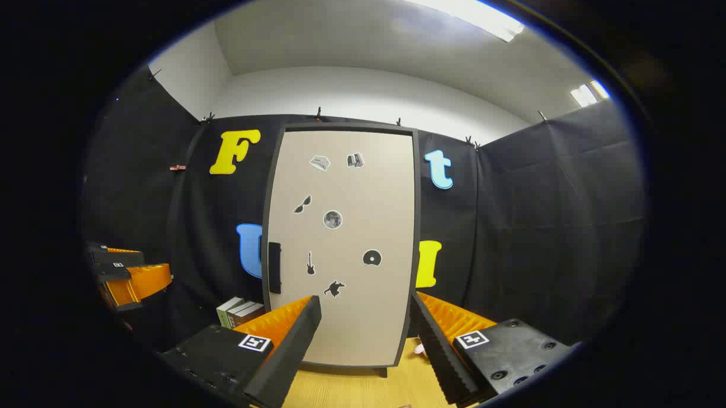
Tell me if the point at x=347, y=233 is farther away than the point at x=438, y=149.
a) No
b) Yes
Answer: a
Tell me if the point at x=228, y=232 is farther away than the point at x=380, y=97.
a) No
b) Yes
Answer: a
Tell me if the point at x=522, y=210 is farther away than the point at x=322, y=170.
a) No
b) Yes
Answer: b
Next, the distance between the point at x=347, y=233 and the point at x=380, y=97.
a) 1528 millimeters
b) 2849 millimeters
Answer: a
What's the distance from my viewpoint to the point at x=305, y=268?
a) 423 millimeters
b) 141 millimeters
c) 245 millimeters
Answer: a
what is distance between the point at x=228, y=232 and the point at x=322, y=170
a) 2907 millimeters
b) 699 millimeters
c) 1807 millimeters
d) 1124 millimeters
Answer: b
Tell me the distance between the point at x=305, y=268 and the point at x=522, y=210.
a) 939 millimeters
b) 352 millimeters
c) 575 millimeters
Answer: a
